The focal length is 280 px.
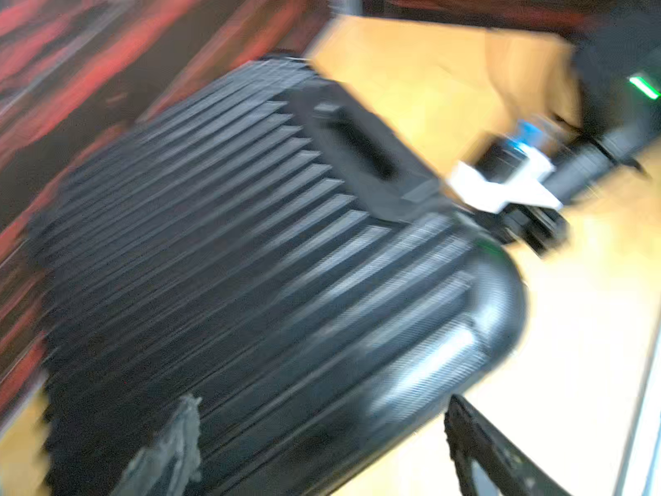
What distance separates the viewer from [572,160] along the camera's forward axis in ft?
0.891

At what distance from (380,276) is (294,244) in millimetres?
66

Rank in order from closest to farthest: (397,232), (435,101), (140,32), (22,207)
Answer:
(397,232), (22,207), (140,32), (435,101)

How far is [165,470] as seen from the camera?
0.233 ft

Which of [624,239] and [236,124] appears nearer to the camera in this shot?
[236,124]

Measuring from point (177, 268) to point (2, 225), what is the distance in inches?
14.19

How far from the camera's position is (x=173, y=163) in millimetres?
283

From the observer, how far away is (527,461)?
0.234 ft

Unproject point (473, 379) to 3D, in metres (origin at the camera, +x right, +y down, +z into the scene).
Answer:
(0.086, 0.074, 0.175)

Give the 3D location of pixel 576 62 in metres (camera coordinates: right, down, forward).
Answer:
(0.200, -0.142, 0.242)

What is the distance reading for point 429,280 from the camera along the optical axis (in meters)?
0.183

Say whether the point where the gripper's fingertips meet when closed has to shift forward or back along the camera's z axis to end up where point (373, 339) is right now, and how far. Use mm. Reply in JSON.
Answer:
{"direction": "forward", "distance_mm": 77}

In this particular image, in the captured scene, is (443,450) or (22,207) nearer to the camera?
(443,450)

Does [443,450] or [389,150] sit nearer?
[389,150]

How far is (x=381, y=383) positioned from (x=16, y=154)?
516 millimetres

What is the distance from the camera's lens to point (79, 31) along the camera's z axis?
347 millimetres

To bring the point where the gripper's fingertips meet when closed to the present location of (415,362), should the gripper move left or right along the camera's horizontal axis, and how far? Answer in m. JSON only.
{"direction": "right", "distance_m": 0.057}

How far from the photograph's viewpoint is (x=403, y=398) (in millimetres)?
166

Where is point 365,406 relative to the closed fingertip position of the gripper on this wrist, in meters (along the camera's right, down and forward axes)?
(0.027, 0.036, 0.068)

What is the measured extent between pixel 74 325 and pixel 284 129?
0.794 feet

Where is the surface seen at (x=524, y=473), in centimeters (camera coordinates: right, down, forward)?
(4.4, 4.9, 6.7)

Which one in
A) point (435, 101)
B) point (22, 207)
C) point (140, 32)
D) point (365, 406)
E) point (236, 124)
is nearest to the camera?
point (365, 406)

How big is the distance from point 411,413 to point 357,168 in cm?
16.6

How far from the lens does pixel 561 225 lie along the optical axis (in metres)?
0.265

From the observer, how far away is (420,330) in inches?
6.78

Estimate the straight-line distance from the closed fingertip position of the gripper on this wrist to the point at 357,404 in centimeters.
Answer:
8.0

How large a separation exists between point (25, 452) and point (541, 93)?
0.990m
